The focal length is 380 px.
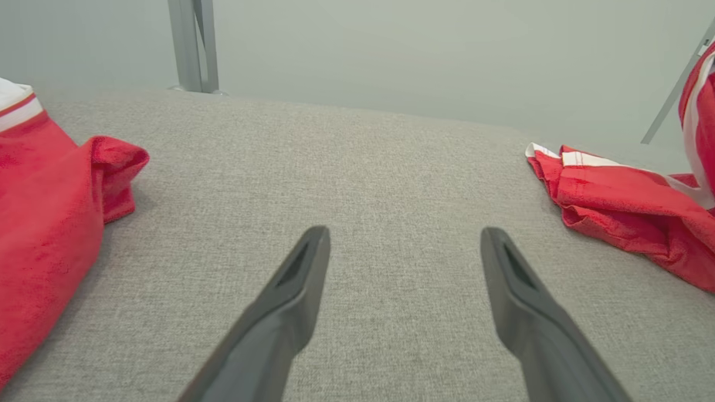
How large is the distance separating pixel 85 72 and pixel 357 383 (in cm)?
73.6

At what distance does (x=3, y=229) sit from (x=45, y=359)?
63 millimetres

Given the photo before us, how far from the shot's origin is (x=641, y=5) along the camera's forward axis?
2.172 ft

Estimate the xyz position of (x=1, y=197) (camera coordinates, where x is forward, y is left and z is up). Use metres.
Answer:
(0.200, 0.181, 0.002)

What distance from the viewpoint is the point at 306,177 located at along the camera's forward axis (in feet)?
0.92

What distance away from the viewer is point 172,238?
21.6 cm

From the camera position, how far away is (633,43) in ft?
2.31

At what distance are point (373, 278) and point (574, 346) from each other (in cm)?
15.2

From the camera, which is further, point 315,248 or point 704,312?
point 704,312

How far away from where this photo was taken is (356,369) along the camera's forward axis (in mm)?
171

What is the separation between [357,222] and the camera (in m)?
0.24

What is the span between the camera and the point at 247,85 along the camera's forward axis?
2.343 feet

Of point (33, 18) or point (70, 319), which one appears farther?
point (33, 18)

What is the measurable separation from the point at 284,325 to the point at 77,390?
13.4cm

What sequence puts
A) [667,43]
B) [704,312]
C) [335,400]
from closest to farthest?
[335,400] < [704,312] < [667,43]

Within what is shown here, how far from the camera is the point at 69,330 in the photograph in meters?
0.17

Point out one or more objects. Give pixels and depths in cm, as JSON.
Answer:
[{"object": "garment", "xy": [670, 224], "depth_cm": 24.6}, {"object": "metal post", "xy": [191, 22], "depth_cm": 64.3}]

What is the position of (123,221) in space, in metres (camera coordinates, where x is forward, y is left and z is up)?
(0.221, 0.131, -0.012)
